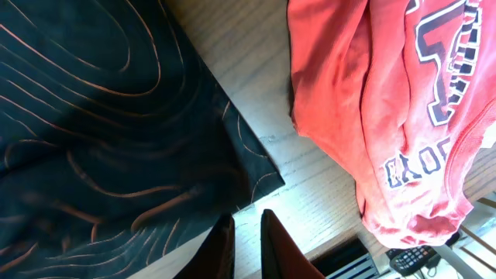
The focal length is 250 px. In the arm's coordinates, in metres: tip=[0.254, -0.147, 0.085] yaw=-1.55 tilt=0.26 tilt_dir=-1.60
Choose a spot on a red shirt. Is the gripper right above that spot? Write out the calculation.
Red shirt: pixel (393, 62)
Where the gripper would land: (211, 130)
Gap right in the image: about 0.120 m
Gap up in the image: about 0.048 m
Image right, in the arm's axes = (cos(yaw), sin(yaw)) = (cos(-1.55), sin(-1.55)) = (0.021, -1.000)
Image up, in the arm's axes = (-sin(yaw), cos(yaw)) = (1.000, 0.021)
Move = gap right * image right + gap up * image up = 0.120 * (0.021, -1.000) + 0.048 * (1.000, 0.021) = (0.051, -0.119) m
Goal = tip + move = (0.254, -0.147) + (0.051, -0.119) = (0.305, -0.266) m
Length of the move = sqrt(0.051^2 + (-0.119)^2) = 0.129 m
Lined up (within 0.02 m)? 0.129 >= 0.02, so no
